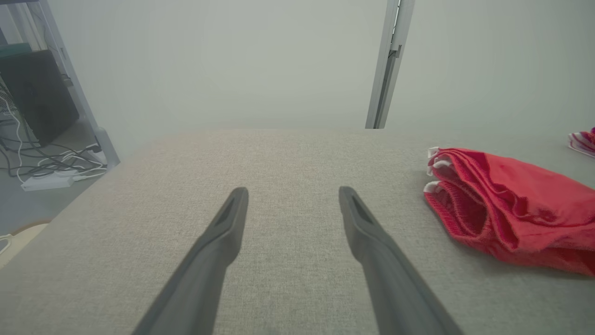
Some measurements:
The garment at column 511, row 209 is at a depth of 6.8 inches.
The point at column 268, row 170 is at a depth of 12.3 inches.
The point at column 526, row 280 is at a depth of 7.3 inches.
